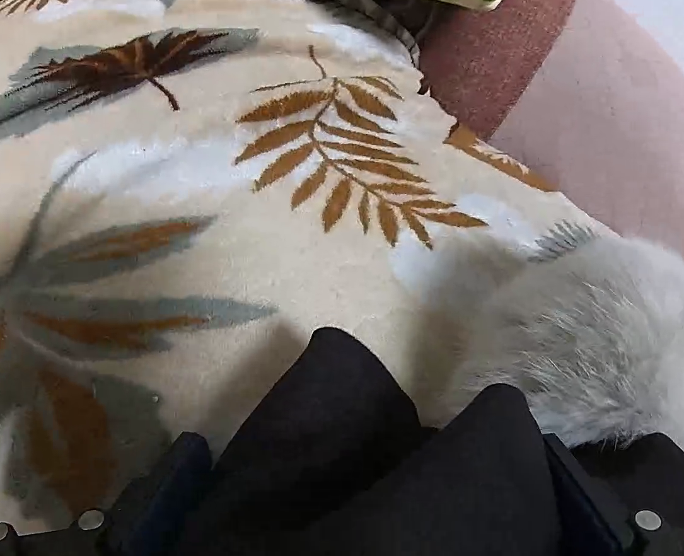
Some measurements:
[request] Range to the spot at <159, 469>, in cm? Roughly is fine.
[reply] 8 centimetres, roughly.
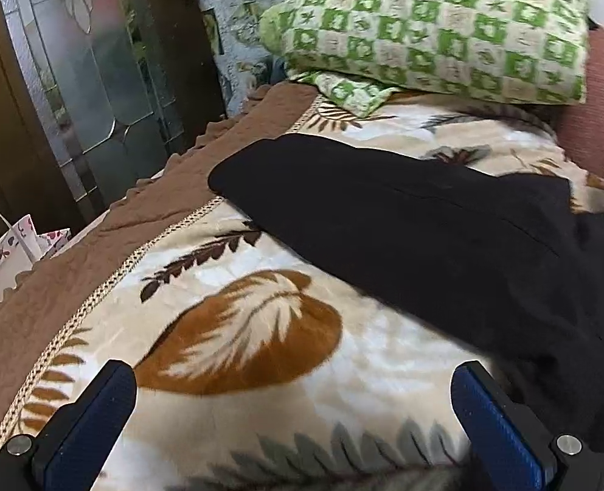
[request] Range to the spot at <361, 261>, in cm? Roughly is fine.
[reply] 30 centimetres, roughly.
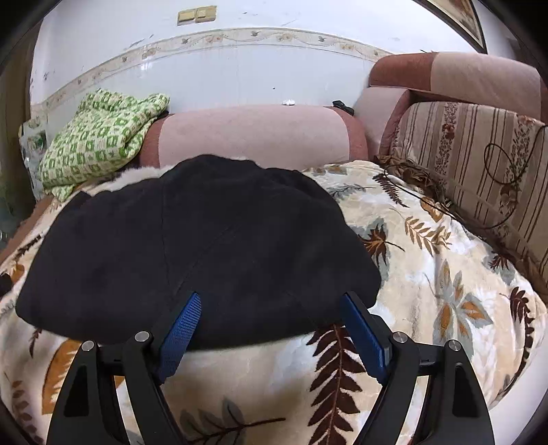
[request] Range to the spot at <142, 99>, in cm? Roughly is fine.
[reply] 61 centimetres, roughly.
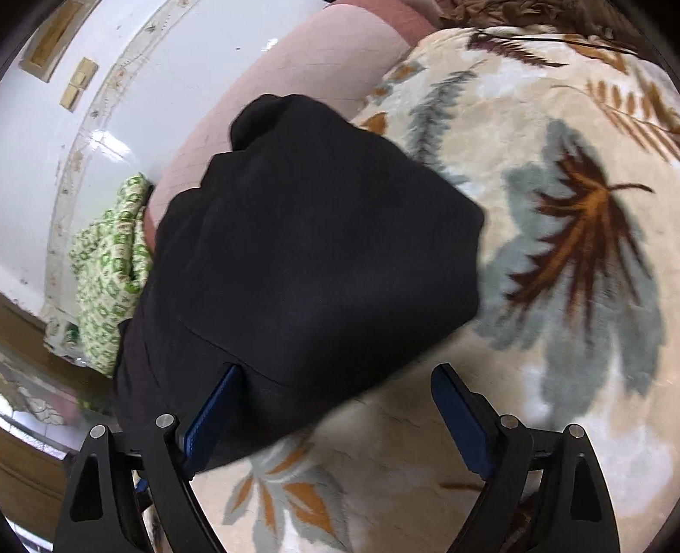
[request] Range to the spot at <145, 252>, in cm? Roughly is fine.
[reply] 50 centimetres, roughly.
